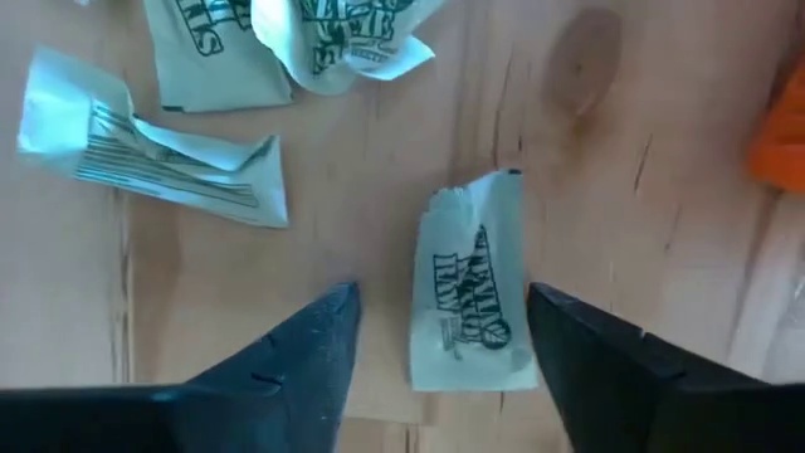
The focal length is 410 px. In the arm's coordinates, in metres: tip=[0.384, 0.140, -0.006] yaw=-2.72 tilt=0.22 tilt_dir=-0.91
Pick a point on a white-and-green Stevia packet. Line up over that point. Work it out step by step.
White-and-green Stevia packet: pixel (471, 335)
Spot straight below the gripper: (447, 297)
Gap right in the picture ~ 0.007 m
Gap up in the picture ~ -0.010 m
Picture right, in the arm's axes = (cos(yaw), sin(yaw)) = (cos(-2.72), sin(-2.72)) = (-0.912, -0.409)
Picture up, in the arm's axes = (-sin(yaw), cos(yaw)) = (0.409, -0.912)
Move = gap right * picture right + gap up * picture up = 0.007 * (-0.912, -0.409) + (-0.010) * (0.409, -0.912) = (-0.010, 0.006) m
Target = tip + move = (0.384, 0.140) + (-0.010, 0.006) = (0.374, 0.146) m
Length of the move = sqrt((-0.010)**2 + 0.006**2) = 0.012 m
Lined up to begin with (within 0.02 m)? 0.012 < 0.02, so yes
